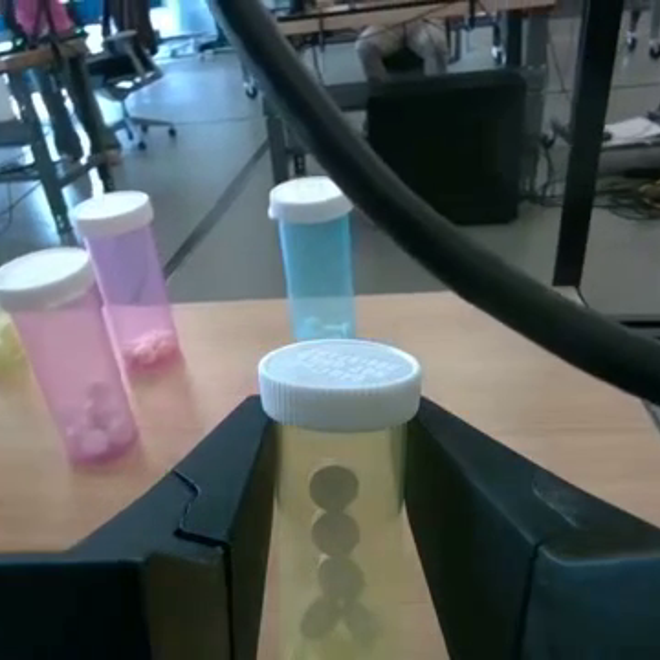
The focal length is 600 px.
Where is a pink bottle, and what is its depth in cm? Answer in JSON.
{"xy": [43, 285], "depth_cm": 15.3}
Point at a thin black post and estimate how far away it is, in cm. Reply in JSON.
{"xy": [580, 182], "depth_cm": 23.1}
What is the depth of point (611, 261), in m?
2.061
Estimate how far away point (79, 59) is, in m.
3.077
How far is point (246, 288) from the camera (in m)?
2.203
